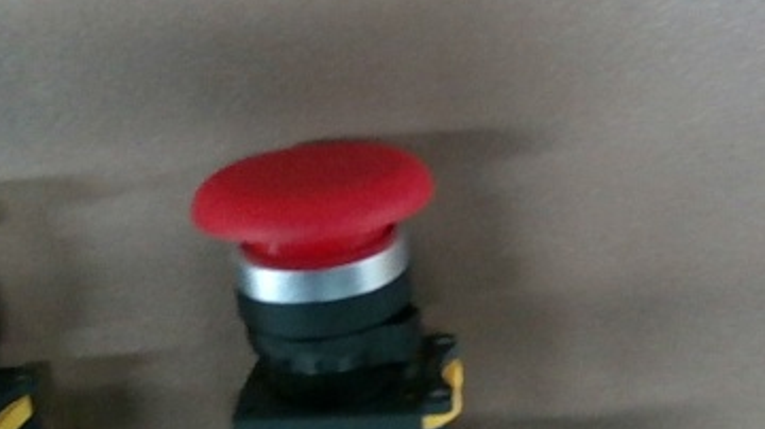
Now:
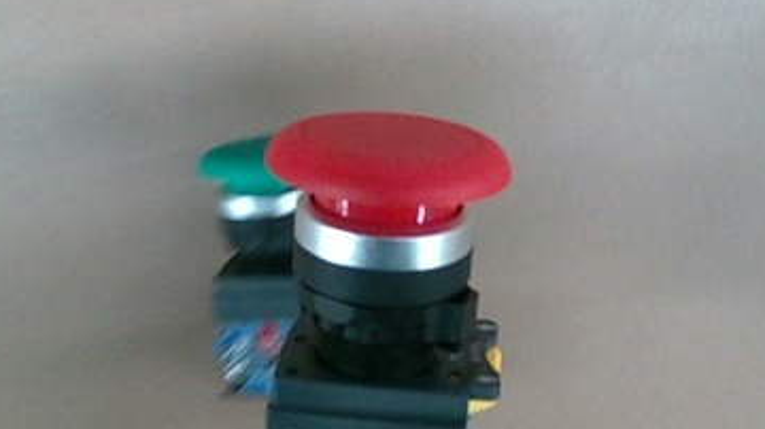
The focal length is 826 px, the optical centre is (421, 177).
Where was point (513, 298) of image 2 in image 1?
out of view
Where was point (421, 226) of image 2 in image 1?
moved
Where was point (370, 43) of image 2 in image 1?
[51, 21]
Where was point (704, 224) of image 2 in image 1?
[662, 311]
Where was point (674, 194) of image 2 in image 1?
[607, 262]
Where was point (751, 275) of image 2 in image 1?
[747, 393]
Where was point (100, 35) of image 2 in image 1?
out of view
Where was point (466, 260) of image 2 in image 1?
moved
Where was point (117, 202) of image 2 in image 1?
out of view
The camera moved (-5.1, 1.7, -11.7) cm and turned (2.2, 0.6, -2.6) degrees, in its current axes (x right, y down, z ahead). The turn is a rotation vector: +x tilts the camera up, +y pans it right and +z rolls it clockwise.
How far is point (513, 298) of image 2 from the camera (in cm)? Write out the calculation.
Match in image 1: out of view, so can't triangulate
Depth by eye ~ 27.8 cm
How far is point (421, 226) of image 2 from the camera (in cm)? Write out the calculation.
Match in image 1: it moved, so can't triangulate
Depth by eye ~ 12.9 cm
